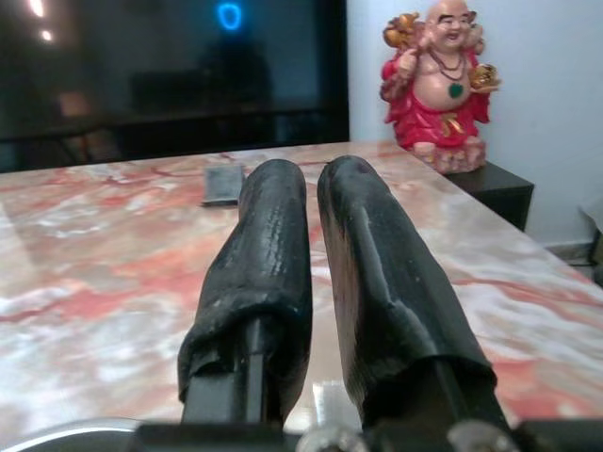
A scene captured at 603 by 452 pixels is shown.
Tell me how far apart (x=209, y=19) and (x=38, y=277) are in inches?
31.71

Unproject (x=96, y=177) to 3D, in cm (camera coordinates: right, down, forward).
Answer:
(-39.1, -8.9, 73.7)

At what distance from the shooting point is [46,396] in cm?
26.3

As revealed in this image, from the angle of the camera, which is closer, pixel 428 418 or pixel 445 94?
pixel 428 418

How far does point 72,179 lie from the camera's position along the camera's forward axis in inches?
29.29

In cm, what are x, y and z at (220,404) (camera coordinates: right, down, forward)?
(-1.3, 3.0, 6.4)

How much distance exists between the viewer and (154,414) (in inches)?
9.65

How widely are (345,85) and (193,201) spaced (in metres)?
0.687

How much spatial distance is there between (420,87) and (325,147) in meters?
0.391

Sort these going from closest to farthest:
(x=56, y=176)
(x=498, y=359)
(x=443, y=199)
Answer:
(x=498, y=359), (x=443, y=199), (x=56, y=176)

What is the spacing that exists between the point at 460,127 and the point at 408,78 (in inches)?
8.33

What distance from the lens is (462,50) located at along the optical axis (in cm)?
102.8

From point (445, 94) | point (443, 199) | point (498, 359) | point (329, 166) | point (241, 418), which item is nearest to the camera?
point (241, 418)

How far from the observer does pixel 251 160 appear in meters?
0.775

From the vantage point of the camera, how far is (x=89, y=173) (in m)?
0.768

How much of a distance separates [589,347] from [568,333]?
1.5 centimetres

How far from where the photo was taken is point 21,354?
0.990ft

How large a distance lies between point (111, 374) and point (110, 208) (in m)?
0.358

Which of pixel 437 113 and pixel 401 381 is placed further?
pixel 437 113

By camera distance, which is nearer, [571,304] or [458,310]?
[458,310]

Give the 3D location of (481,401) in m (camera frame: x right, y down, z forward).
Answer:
(0.032, 0.031, 0.066)

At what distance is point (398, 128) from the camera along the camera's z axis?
43.45 inches

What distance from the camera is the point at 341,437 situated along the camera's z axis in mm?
62
